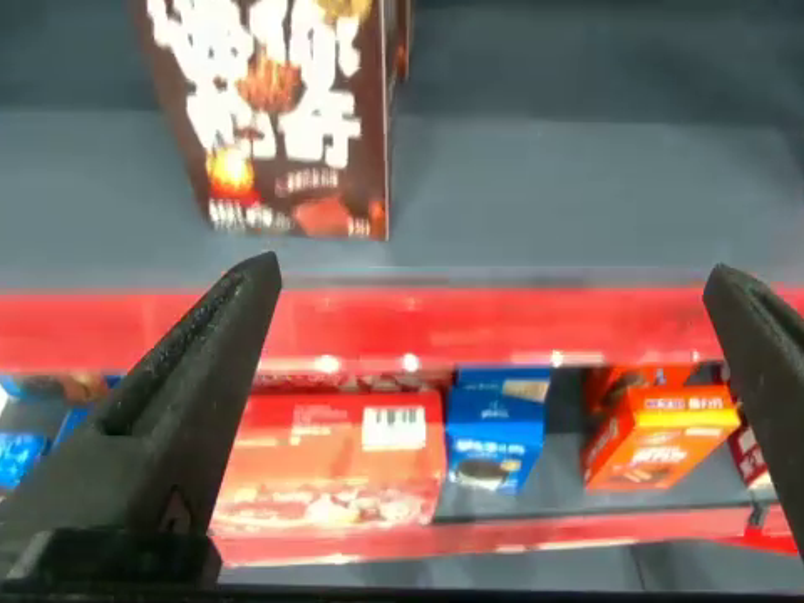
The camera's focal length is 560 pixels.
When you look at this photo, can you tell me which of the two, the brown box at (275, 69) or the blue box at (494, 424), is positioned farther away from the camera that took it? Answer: That would be the blue box.
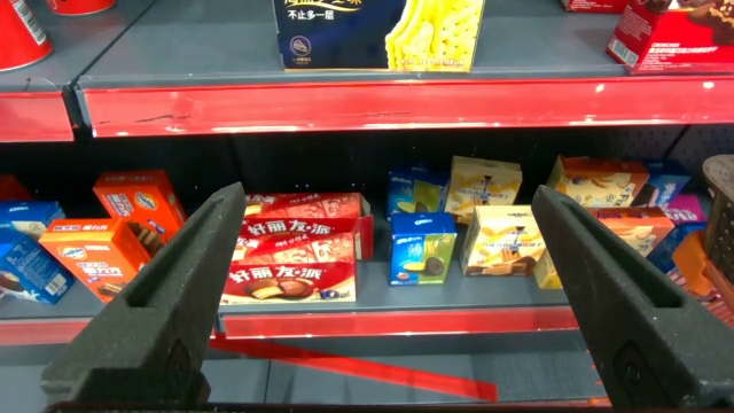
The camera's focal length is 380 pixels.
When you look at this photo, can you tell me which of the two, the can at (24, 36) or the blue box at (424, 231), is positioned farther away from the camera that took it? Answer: That would be the blue box.
